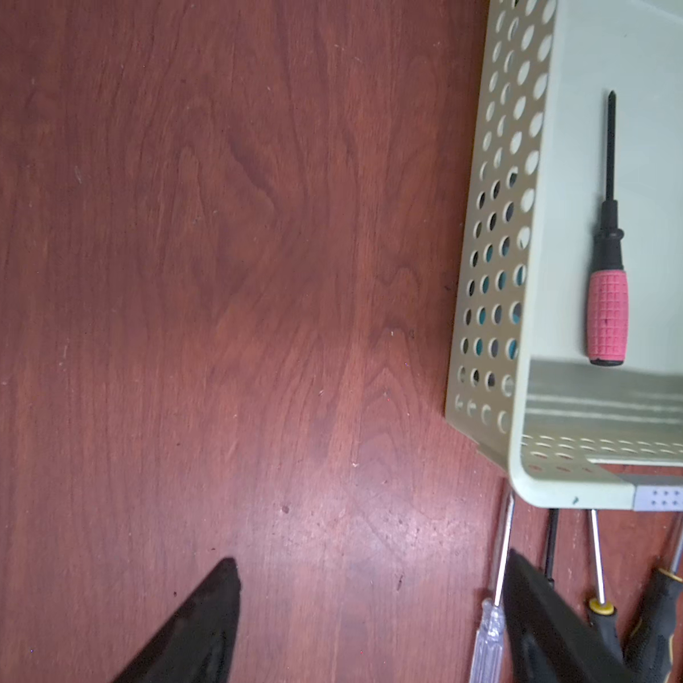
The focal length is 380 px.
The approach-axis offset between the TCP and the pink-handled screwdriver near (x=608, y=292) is 161 mm.
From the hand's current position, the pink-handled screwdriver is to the right.
